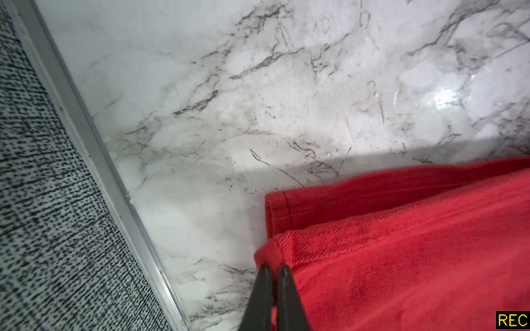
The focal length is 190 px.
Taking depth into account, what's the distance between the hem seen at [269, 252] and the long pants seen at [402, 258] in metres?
0.107 m.

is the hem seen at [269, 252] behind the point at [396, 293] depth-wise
No.

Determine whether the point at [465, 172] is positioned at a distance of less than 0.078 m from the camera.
No.

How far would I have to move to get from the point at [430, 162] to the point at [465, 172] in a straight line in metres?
0.023 m.

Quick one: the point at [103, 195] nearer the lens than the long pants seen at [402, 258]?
No.

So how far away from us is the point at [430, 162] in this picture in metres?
0.136 m.

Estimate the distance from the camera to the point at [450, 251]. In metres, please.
0.138 m.

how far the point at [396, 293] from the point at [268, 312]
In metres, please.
0.128 m.

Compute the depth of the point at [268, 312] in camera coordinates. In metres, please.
0.063 m.

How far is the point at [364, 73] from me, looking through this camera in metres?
0.119 m.

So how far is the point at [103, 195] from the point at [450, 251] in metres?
0.293 m.

